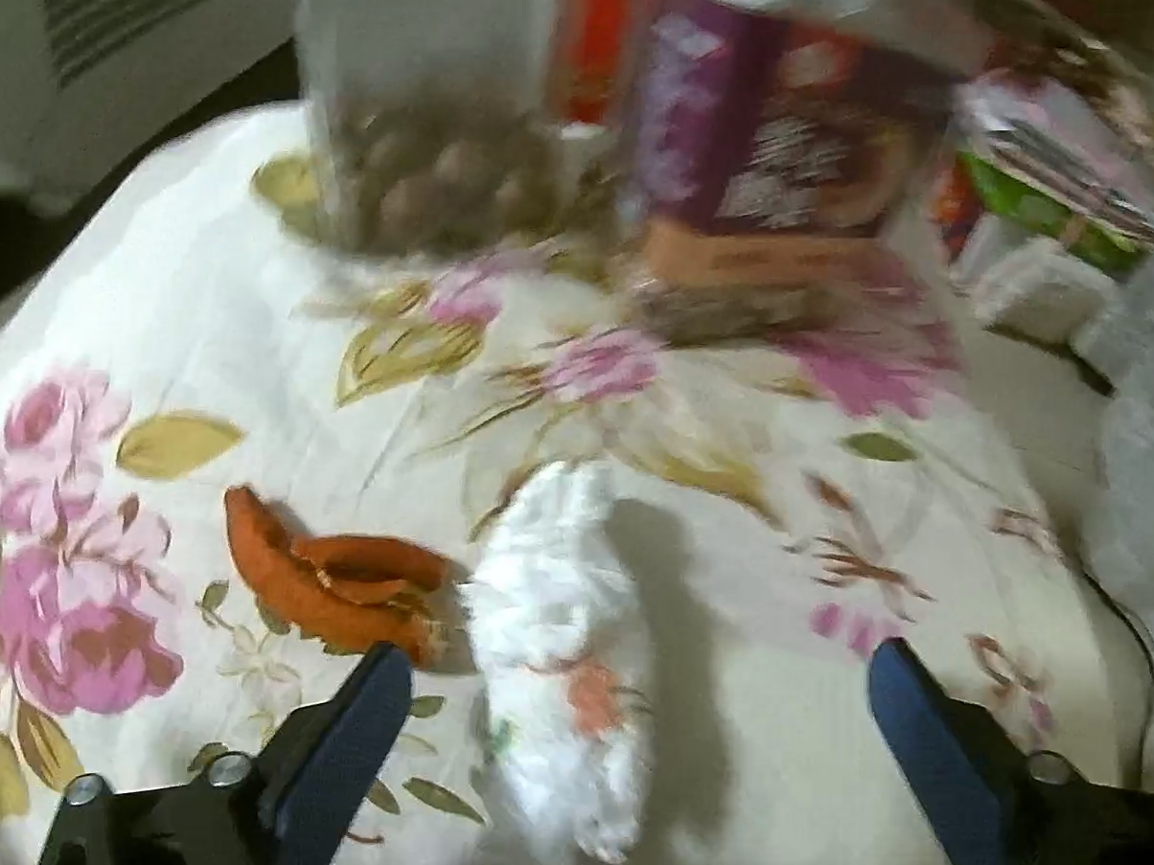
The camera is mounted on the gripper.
> Can you estimate how wide the white tissue located at 555,620 actually is? Roughly is fine.
3 cm
> Could you estimate how far the white tissue located at 555,620 is from the camera? Roughly is fine.
11 cm
